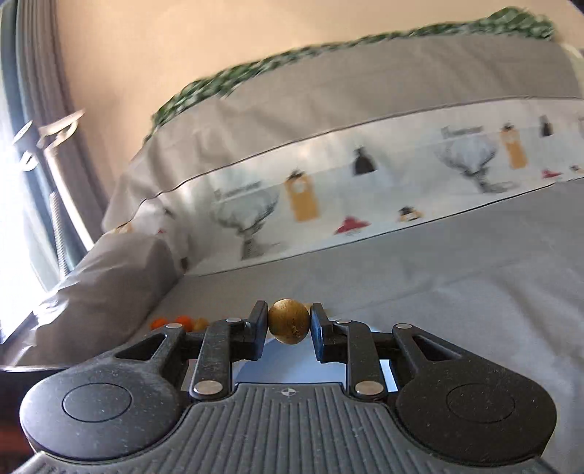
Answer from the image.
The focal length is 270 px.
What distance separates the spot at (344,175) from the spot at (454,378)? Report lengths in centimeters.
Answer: Roughly 61.4 centimeters
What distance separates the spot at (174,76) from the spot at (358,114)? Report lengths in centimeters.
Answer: Roughly 64.0 centimeters
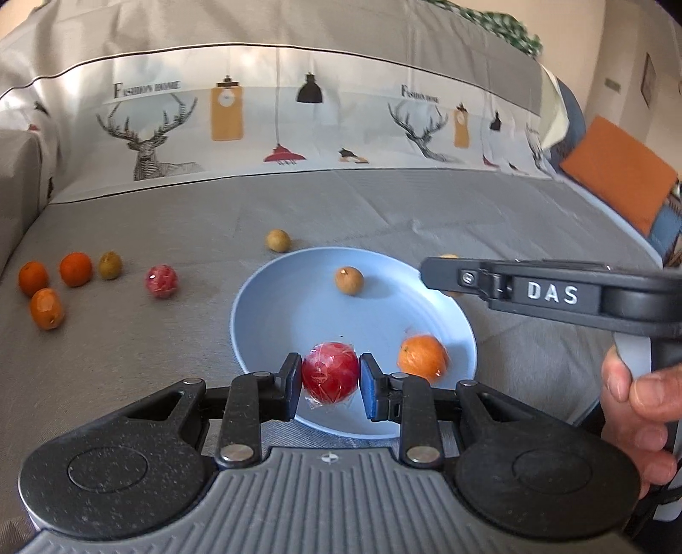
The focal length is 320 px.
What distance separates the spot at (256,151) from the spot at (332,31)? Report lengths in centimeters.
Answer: Roughly 31.1 centimeters
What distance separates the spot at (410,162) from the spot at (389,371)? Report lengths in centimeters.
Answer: Roughly 52.7 centimeters
